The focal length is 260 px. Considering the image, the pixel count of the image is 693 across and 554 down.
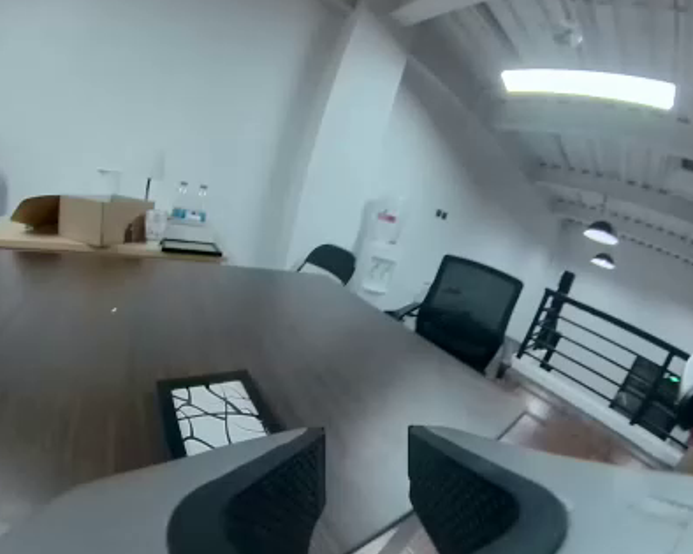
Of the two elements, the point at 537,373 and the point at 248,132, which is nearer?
the point at 248,132

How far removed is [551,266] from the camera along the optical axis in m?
3.883

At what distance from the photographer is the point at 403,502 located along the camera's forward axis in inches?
7.21

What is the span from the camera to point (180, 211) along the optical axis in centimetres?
102.0

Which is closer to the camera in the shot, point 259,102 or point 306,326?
point 306,326

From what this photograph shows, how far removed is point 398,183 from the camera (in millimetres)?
2253

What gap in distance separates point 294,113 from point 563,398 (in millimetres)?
3574

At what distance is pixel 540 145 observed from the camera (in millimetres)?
2708

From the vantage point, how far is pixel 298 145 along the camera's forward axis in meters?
1.710

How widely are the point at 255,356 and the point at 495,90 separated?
315.4 centimetres

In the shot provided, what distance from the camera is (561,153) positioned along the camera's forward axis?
2623 millimetres

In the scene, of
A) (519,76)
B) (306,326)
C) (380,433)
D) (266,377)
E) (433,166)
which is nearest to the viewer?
(380,433)

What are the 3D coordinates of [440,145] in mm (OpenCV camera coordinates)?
(873, -1288, 2344)

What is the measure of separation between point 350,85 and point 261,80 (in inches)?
21.96

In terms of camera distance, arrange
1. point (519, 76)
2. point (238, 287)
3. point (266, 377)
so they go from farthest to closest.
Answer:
point (519, 76) → point (238, 287) → point (266, 377)

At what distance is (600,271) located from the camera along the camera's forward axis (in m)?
3.207

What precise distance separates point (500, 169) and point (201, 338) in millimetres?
3606

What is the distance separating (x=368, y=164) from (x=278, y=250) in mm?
872

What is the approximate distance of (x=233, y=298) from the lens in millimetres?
539

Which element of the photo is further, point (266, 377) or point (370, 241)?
point (370, 241)

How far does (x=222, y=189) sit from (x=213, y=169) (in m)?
0.127

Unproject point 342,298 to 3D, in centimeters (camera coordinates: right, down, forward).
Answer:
(-1.3, 5.9, 74.7)

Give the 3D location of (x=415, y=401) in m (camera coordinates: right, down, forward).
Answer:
(0.099, 0.181, 0.349)
